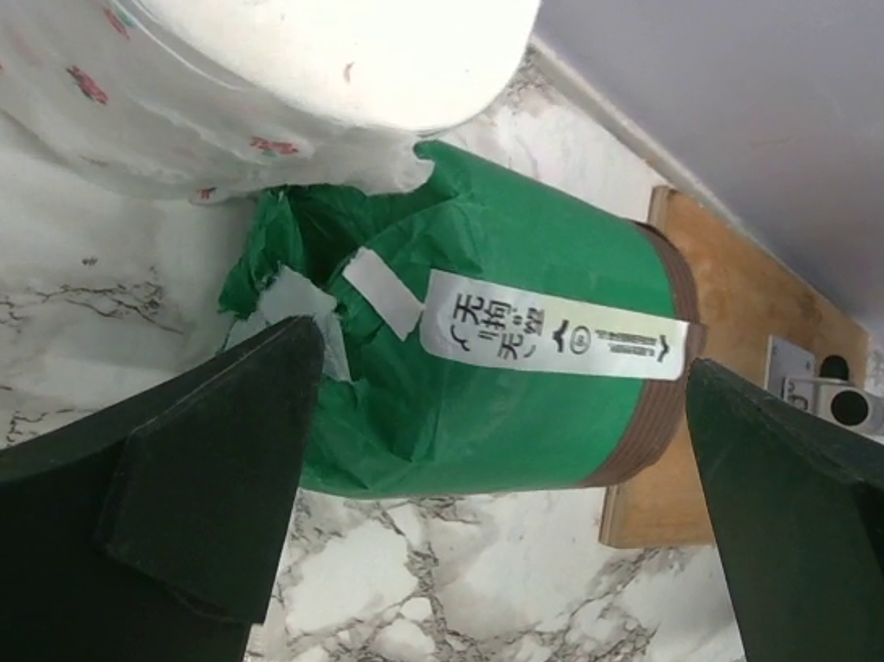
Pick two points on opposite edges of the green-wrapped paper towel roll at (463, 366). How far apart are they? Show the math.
Actual size ≈ 9.2 cm
Edges: (451, 148), (471, 492)
Apparent size = √((471 − 451)² + (492 − 148)²) = 345 px
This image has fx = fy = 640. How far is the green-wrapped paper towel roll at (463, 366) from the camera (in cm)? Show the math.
Distance = focal length × actual size / apparent size = 640 × 9.2 / 345 = 17.1 cm
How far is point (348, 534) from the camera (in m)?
0.25
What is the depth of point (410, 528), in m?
0.27
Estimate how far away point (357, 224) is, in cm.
16.0
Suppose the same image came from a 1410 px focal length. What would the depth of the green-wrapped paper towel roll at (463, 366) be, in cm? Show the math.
Distance = focal length × actual size / apparent size = 1410 × 9.2 / 345 = 37.6 cm
